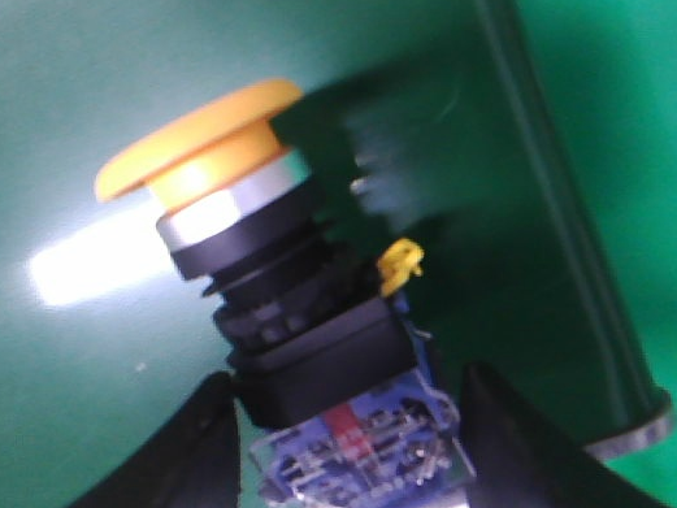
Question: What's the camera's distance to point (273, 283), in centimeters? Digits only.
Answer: 9.9

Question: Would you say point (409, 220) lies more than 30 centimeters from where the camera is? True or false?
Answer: false

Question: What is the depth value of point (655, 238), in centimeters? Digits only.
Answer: 20.9

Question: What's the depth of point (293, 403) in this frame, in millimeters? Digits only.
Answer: 100

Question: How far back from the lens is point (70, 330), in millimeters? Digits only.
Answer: 162

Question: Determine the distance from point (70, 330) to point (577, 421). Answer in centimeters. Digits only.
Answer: 12.5

